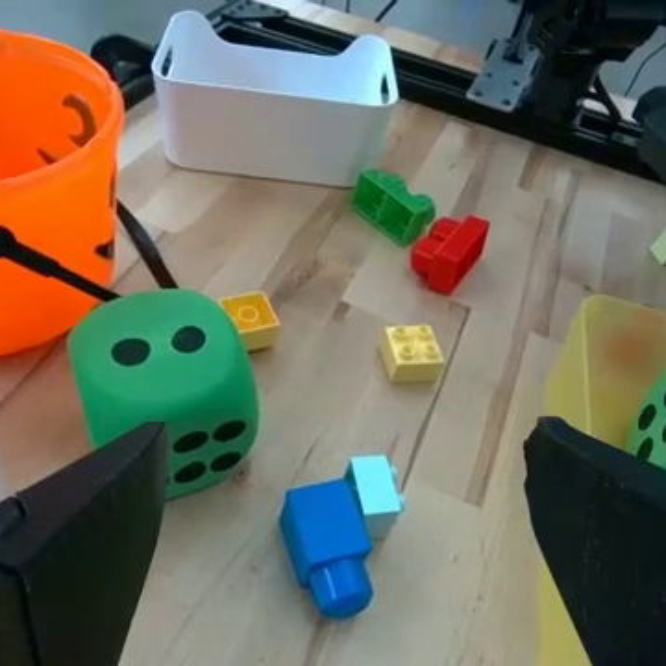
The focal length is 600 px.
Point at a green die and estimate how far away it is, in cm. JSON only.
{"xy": [158, 352], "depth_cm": 27.8}
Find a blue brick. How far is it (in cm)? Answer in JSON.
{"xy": [322, 524], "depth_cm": 28.4}
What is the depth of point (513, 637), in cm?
29.0
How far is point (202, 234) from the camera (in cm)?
46.3
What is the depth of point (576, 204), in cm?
54.9
